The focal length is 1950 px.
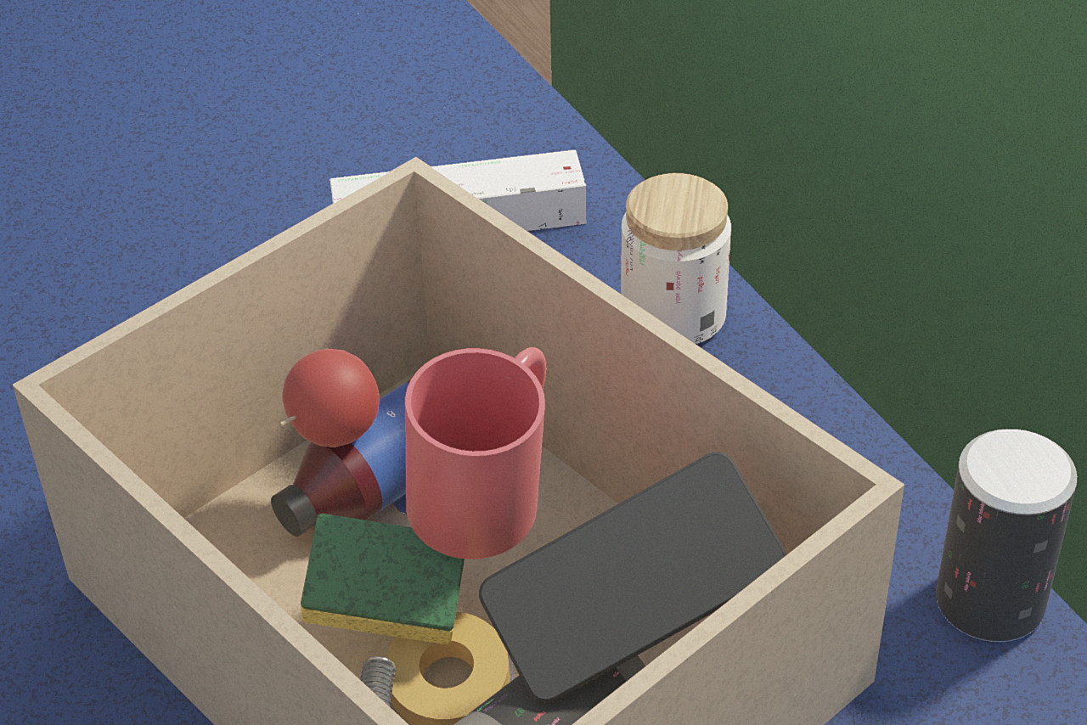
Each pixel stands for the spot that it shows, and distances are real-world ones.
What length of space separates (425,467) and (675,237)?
299 mm

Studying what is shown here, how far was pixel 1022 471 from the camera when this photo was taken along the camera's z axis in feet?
3.622

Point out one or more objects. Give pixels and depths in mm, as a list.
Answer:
- sponge (380, 581): 1120 mm
- phone (630, 576): 1057 mm

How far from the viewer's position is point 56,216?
1.485m

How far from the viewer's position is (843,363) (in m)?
2.008

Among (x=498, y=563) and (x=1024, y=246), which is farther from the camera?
(x=1024, y=246)

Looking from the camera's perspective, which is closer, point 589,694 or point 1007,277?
point 589,694

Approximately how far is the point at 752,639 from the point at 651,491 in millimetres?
110

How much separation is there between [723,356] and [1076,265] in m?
0.405

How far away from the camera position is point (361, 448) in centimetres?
121.3

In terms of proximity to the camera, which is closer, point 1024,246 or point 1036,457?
point 1036,457

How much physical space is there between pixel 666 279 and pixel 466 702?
343mm

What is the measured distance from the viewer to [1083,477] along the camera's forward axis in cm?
170.2

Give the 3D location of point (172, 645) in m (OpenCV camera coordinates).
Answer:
(-0.213, 0.163, 1.122)

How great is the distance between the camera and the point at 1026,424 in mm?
1751

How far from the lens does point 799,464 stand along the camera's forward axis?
107.9cm

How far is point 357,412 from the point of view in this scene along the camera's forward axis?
1.180m

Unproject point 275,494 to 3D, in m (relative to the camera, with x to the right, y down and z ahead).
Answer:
(-0.166, 0.082, 1.209)
